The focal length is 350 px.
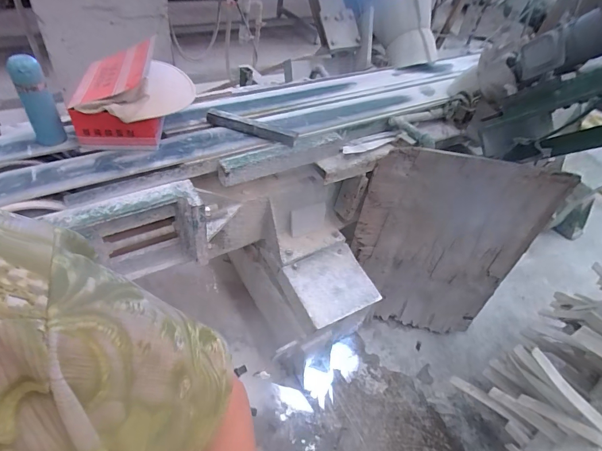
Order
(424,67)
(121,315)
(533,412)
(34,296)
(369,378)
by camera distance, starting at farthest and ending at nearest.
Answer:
(424,67) → (369,378) → (533,412) → (121,315) → (34,296)

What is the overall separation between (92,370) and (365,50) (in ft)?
5.455

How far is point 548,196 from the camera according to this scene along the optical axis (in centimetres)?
109.4

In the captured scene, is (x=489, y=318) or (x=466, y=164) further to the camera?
(x=489, y=318)

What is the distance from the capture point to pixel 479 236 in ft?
3.942

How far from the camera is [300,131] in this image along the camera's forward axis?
1064 mm

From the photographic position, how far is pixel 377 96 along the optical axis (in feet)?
4.418

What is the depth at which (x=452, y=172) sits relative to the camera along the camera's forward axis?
1070mm

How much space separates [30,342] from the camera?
0.343 ft

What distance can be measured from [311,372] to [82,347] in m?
1.259

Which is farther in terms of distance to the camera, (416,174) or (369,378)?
(369,378)

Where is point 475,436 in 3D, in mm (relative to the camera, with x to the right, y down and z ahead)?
(582, 712, 1236)

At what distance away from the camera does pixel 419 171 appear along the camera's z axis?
1.091 m

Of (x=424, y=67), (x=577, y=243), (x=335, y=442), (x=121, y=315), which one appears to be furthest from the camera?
(x=577, y=243)

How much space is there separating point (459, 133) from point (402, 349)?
2.807 feet

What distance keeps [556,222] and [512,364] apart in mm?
1304

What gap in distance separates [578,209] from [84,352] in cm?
254.0

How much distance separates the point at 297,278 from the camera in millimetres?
1123

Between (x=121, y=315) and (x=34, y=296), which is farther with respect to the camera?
(x=121, y=315)

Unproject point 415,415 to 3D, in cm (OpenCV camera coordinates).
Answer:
(39.4, 66.4, 126.0)

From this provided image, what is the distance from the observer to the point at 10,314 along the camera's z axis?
0.340ft

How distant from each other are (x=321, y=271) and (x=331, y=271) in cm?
3.7

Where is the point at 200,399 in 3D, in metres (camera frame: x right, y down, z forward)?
(-0.068, 0.116, 0.228)
